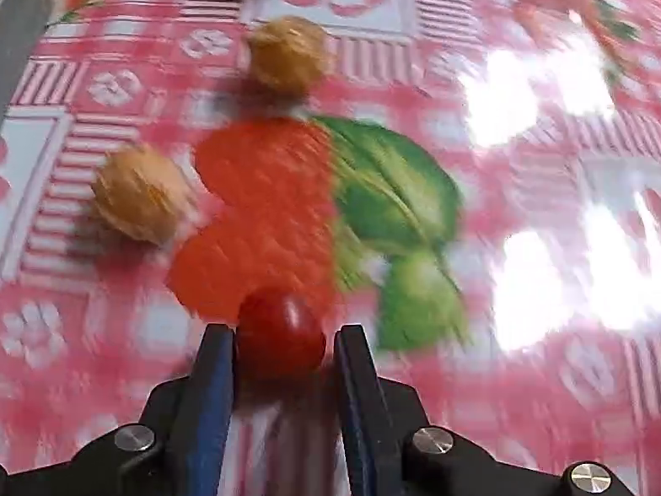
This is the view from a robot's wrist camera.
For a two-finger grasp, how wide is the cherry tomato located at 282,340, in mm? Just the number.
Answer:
20
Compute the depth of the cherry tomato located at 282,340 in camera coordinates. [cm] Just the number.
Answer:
11.5
